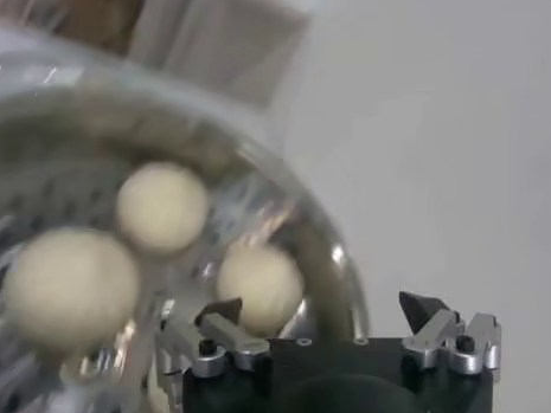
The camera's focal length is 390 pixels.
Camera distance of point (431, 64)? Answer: I'd estimate 50.7 centimeters.
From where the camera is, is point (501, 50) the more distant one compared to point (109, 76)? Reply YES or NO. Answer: NO
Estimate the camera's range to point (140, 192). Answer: It's 31.7 centimeters away.
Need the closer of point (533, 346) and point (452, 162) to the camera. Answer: Point (533, 346) is nearer the lens.
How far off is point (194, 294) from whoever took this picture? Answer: It's 32.3 centimeters away.
